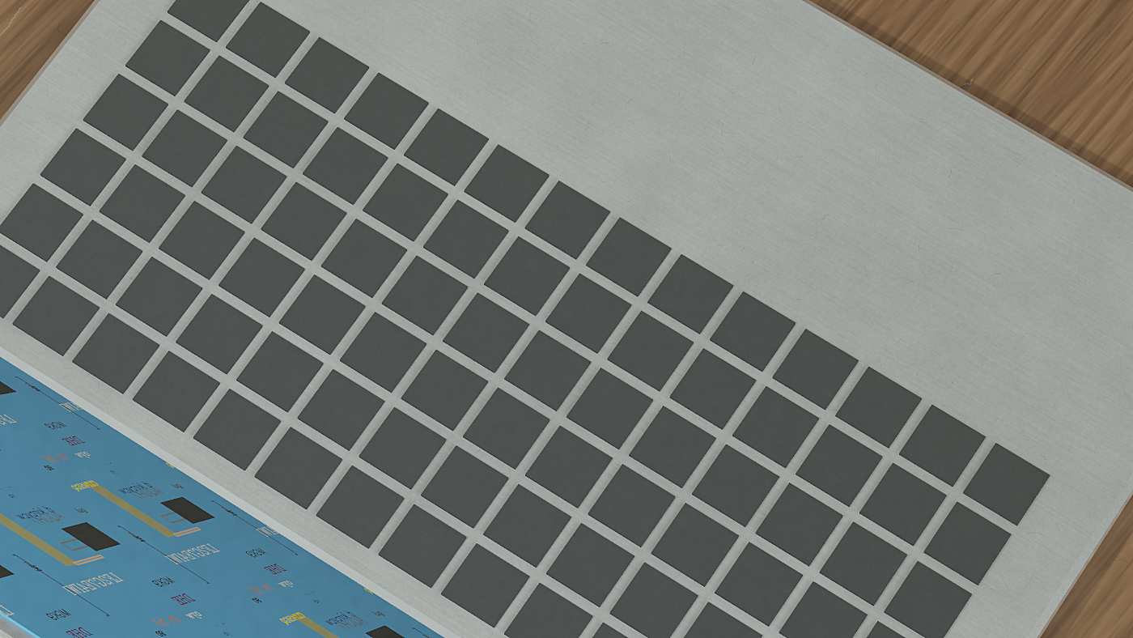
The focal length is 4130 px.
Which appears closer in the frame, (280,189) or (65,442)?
(65,442)

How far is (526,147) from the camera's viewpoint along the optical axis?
3.549 ft

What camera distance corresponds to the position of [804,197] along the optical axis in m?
1.08

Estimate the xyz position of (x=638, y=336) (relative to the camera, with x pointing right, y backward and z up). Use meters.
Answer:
(0.019, -1.060, -0.004)

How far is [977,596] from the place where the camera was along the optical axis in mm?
1033

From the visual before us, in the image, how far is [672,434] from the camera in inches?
41.31

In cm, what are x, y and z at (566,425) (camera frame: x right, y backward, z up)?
(0.0, -105.1, -2.7)

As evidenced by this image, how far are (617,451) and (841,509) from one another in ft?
0.19

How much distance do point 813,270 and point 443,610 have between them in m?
0.13

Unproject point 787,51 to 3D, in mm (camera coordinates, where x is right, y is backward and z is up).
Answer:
(59, -1093, 71)

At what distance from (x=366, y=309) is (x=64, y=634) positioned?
20.4 cm

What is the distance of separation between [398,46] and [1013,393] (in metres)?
0.19

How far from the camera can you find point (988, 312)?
1.06 meters

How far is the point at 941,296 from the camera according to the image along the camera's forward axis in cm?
106.5

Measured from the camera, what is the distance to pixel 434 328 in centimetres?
106.1

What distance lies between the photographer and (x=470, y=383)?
41.53 inches

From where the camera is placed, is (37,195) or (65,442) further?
(37,195)

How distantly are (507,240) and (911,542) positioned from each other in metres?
0.13

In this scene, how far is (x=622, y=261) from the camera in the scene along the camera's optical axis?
42.05 inches

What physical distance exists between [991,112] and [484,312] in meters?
0.14
